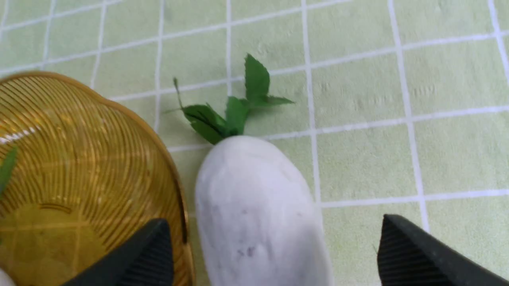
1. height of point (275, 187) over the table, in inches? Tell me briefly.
Point (275, 187) is 2 in above the table.
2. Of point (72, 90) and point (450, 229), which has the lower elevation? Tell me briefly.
The one that's lower is point (450, 229).
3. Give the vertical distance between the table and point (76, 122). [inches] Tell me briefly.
Relative to the table, the height of point (76, 122) is 1 in.
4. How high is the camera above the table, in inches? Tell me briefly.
The lens's height over the table is 7 in.
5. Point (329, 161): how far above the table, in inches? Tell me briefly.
Relative to the table, the height of point (329, 161) is 0 in.
